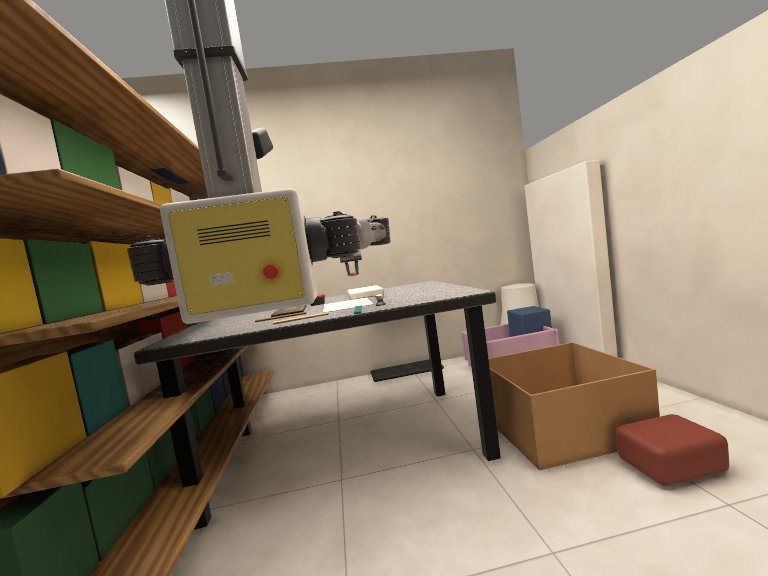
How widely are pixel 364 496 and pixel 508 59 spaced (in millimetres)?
3218

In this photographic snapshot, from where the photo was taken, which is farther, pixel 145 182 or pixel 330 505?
pixel 145 182

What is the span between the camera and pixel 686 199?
1747 mm

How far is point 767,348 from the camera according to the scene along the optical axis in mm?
1511

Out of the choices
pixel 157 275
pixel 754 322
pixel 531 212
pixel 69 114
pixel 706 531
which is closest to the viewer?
pixel 157 275

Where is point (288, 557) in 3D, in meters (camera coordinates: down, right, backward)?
(0.879, -0.312, -1.201)

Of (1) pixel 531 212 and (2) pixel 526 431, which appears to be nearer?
(2) pixel 526 431

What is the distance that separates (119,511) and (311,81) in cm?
275.3

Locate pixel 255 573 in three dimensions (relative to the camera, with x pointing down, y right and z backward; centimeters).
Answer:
(89.7, -40.4, -115.7)

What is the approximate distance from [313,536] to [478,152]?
9.058 feet

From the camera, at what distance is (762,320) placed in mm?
1513

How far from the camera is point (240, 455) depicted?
1.931 m

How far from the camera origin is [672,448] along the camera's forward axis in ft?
4.107

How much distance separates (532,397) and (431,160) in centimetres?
206.9

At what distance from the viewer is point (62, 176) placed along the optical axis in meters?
0.829

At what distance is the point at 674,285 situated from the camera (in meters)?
1.879

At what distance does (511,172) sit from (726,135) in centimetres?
155.2

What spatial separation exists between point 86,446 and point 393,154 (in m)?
2.524

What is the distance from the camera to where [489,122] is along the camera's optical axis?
9.684ft

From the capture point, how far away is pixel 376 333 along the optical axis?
2937 mm

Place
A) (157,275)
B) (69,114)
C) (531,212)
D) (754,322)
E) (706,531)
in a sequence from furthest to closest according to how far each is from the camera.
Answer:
(531,212), (754,322), (69,114), (706,531), (157,275)

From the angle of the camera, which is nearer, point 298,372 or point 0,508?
point 0,508

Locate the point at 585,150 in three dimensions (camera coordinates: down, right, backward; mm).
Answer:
(-875, 1282, -2342)
